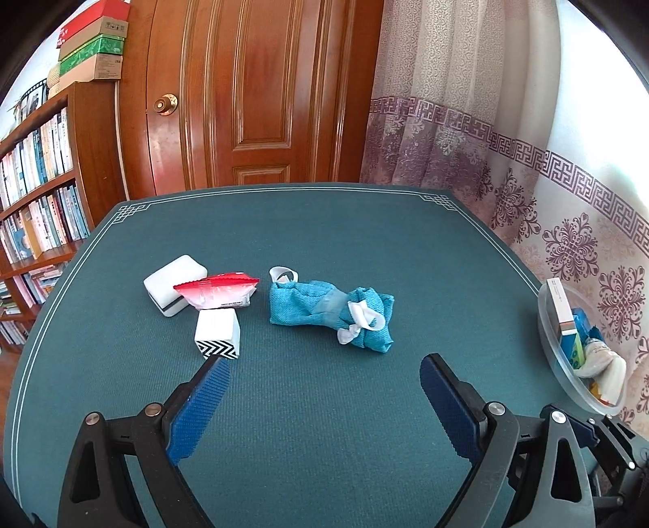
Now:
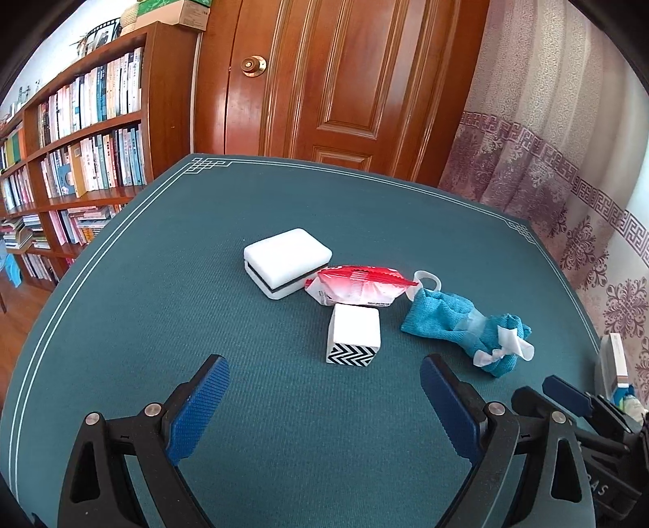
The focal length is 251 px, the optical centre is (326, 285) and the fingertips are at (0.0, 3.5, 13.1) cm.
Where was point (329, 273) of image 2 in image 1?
[181, 287]
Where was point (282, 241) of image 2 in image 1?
[169, 269]
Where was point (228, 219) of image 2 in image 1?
[143, 258]
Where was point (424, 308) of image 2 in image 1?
[276, 299]
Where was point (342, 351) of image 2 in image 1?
[207, 347]
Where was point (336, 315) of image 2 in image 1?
[199, 319]
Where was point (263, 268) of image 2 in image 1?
[155, 293]
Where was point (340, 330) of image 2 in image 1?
[200, 331]
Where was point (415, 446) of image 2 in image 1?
[286, 425]
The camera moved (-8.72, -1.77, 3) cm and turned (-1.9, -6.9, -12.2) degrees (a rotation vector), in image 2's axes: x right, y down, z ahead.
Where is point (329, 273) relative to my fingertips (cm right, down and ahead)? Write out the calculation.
In image 1: (181, 287)
Lens distortion: too large to triangulate
Estimated depth ≈ 14.7 cm
Right of the camera = (x − centre x) × depth ÷ focal length = (329 − 326) × 14.7 ÷ 251 = 0.2 cm
Down from the camera = (y − centre y) × depth ÷ focal length = (273 − 285) × 14.7 ÷ 251 = -0.7 cm
From the fingertips = (right, down, depth) − fingertips = (0.2, -0.7, 14.7) − (0.0, 3.5, 13.1) = (0.2, -4.2, 1.6) cm
Between the fingers? no
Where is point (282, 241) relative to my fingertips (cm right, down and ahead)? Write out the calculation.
In image 1: (169, 269)
Lens distortion: too large to triangulate
Estimated depth ≈ 20.2 cm
Right of the camera = (x − centre x) × depth ÷ focal length = (282 − 326) × 20.2 ÷ 251 = -3.5 cm
Down from the camera = (y − centre y) × depth ÷ focal length = (241 − 285) × 20.2 ÷ 251 = -3.5 cm
From the fingertips = (right, down, depth) − fingertips = (-3.5, -3.5, 20.2) − (0.0, 3.5, 13.1) = (-3.5, -7.0, 7.1) cm
Between the fingers? no
